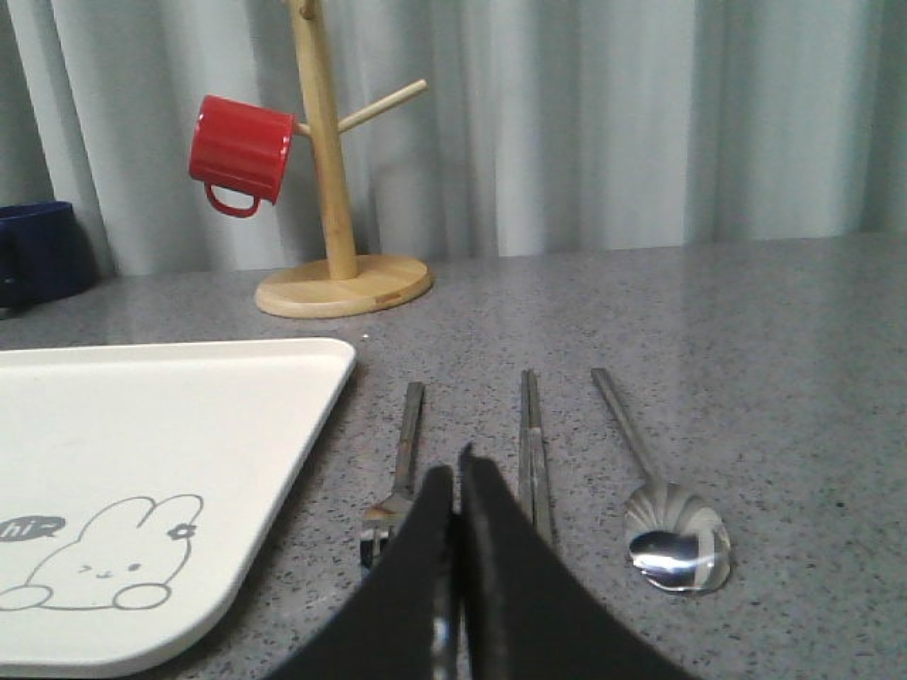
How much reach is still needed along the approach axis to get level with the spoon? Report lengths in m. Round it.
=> The approach depth from the fingertips to the spoon is about 0.11 metres.
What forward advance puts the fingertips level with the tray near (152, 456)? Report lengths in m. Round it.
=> To be level with the tray, the gripper must still advance 0.21 metres.
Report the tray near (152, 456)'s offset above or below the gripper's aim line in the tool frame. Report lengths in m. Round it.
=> The TCP, moving up or down in the tool frame to center on the tray near (152, 456), needs to go 0.12 metres down.
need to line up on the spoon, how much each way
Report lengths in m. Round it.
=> Aiming the tool tip at the spoon without moving forward requires 0.08 metres right and 0.09 metres down.
